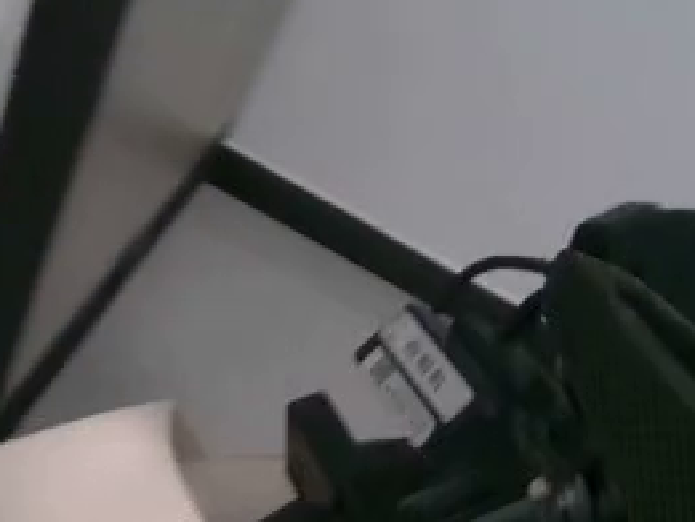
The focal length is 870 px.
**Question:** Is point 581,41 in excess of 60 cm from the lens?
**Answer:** yep

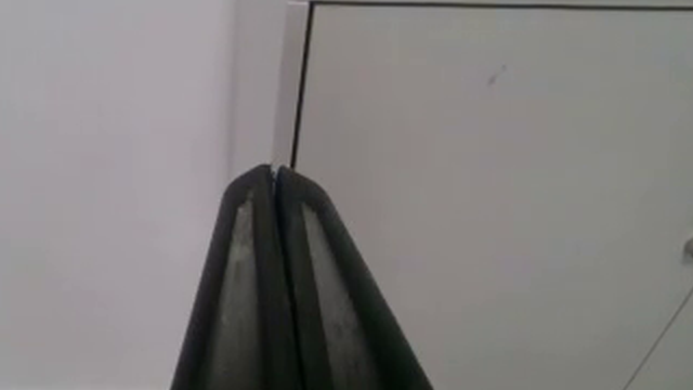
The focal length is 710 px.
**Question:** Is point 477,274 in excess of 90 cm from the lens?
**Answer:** nope

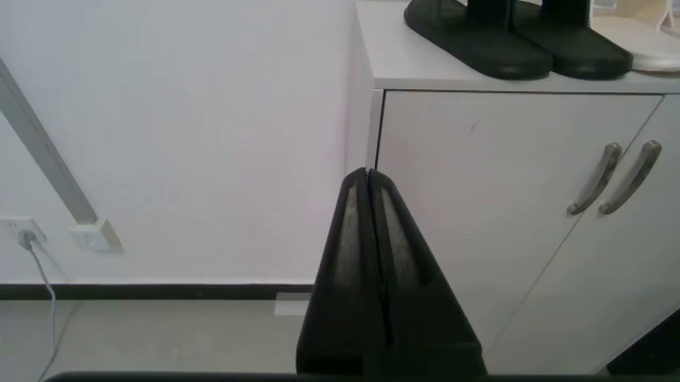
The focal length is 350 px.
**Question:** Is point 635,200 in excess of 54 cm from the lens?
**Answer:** nope

